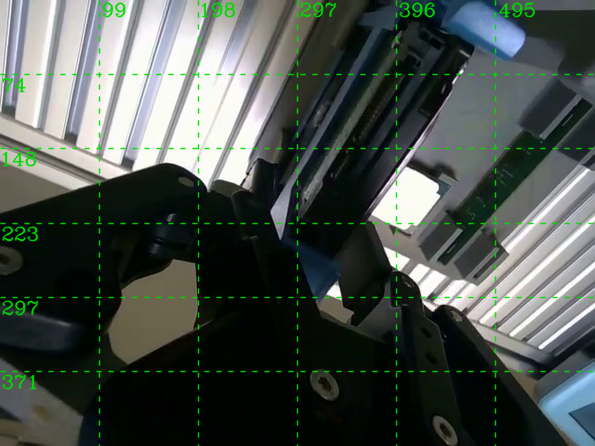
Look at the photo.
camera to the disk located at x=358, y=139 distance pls Roughly 0.10 metres.
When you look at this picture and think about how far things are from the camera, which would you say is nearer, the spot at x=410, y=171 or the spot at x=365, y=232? The spot at x=365, y=232.
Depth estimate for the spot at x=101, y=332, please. Roughly 0.06 metres.
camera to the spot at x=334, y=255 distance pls Roughly 0.12 metres.
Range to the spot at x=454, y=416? Roughly 0.07 metres.
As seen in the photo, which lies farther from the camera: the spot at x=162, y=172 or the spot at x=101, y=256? The spot at x=162, y=172.
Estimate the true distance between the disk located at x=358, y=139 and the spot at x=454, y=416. Roughly 0.07 metres.
